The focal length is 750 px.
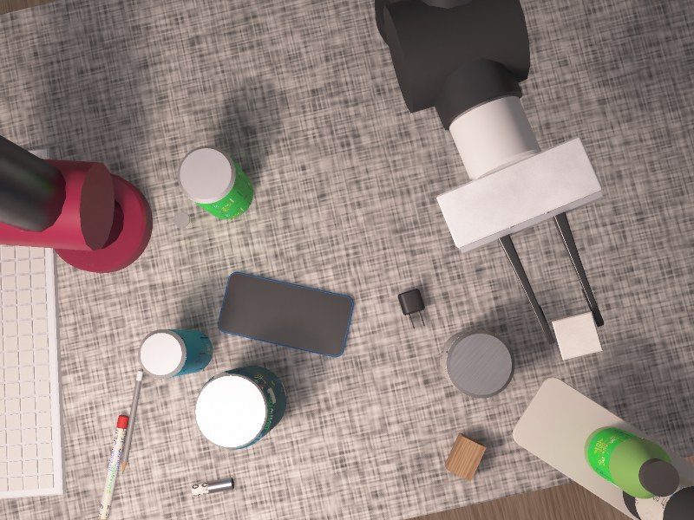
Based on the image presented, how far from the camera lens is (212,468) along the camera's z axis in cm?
92.8

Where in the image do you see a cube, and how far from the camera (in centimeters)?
(577,334), 65.8 centimeters

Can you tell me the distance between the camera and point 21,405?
933 mm

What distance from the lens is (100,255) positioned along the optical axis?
3.036 feet

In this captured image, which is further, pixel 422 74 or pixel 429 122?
pixel 429 122

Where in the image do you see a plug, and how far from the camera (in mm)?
[411,303], 914 mm

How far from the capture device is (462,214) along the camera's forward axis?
68.8 cm

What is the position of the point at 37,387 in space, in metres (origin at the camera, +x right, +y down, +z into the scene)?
(-0.382, 0.158, 0.931)

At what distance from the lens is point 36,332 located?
938 millimetres

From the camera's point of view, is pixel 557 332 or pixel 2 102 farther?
pixel 2 102

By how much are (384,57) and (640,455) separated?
56.8cm

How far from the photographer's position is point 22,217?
71.1 centimetres

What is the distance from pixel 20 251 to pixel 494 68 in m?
0.631

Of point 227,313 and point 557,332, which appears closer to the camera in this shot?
point 557,332

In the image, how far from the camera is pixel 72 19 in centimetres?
99.4

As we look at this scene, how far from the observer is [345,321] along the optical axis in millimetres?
929

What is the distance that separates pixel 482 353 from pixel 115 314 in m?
0.461

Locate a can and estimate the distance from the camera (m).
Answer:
(477, 363), 0.816 m

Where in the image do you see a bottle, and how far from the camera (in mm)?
[631,463], 672 mm

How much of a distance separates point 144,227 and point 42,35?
0.305 m

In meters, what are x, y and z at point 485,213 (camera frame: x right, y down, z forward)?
(0.125, -0.042, 0.683)
